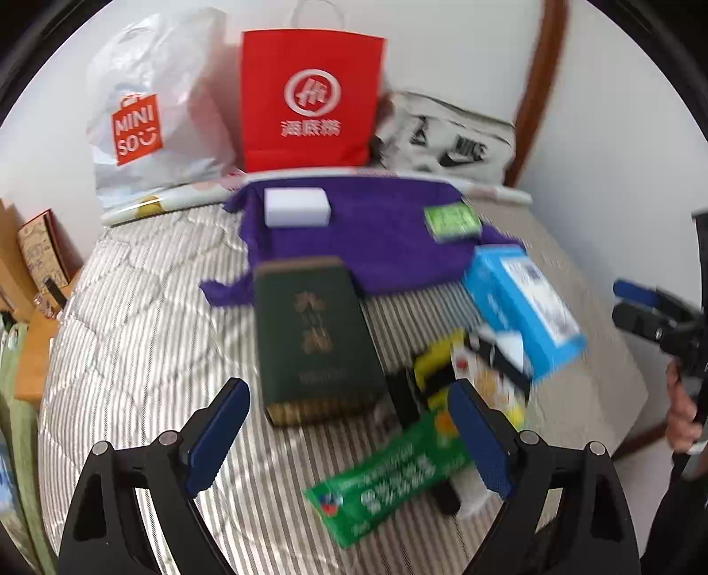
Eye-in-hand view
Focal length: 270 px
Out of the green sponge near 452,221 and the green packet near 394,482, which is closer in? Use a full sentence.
Between the green packet near 394,482 and the green sponge near 452,221, the nearer to the camera turns out to be the green packet.
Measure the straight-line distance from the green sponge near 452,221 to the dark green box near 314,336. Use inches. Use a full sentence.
The segment joining the green sponge near 452,221 and the dark green box near 314,336 has a length of 10.7 in.
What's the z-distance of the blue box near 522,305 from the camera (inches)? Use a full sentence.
The blue box near 522,305 sits 9.1 in from the camera.
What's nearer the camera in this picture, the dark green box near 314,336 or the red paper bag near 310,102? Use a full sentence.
Of the dark green box near 314,336 and the red paper bag near 310,102, the shallower in depth is the dark green box.
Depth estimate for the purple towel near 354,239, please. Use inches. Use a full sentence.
In this image, the depth of the purple towel near 354,239 is roughly 13.2 in.
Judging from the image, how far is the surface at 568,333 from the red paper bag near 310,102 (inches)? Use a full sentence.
The distance separating the surface at 568,333 and the red paper bag near 310,102 is roughly 18.6 in.
